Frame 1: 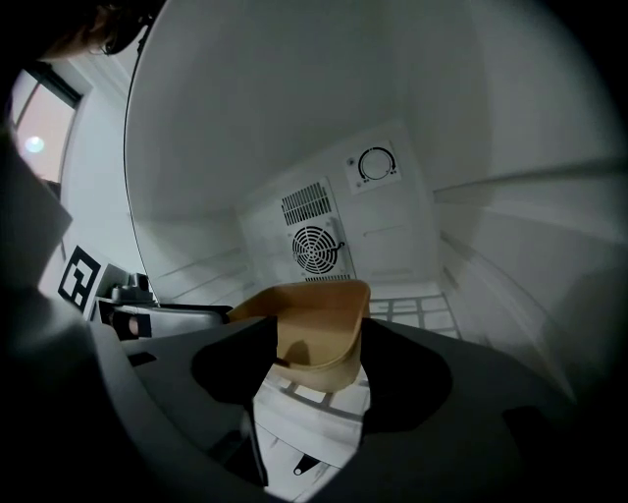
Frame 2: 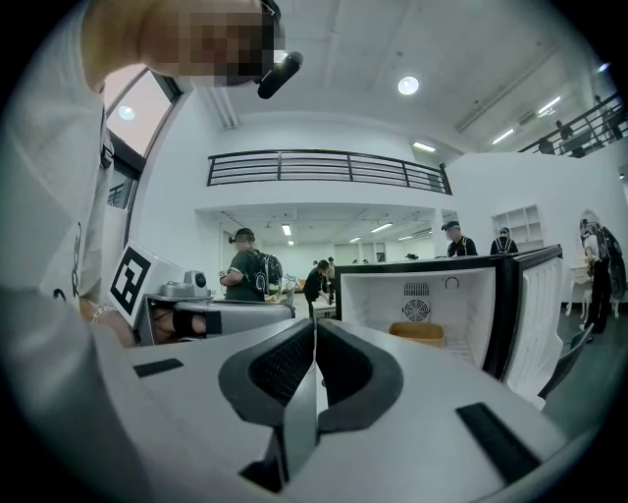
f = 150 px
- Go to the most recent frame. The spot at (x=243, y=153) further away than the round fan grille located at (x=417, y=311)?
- Yes
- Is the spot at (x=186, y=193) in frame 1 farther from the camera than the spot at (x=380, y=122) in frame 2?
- No
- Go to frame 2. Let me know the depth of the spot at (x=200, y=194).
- 2564 millimeters
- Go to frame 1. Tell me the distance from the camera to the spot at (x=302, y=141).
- 157 millimeters
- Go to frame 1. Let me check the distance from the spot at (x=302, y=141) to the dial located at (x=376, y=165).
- 95 millimeters
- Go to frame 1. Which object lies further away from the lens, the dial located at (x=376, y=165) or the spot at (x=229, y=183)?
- The spot at (x=229, y=183)
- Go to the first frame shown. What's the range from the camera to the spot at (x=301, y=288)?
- 161 millimeters
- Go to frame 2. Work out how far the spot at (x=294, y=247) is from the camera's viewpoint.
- 5090 millimeters
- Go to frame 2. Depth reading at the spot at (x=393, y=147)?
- 3167 millimeters
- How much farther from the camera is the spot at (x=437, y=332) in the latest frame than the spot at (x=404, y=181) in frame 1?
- 211 millimeters
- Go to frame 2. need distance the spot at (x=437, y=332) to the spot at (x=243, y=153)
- 3914 millimeters
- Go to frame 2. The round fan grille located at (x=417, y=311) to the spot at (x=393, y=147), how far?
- 4310 millimeters
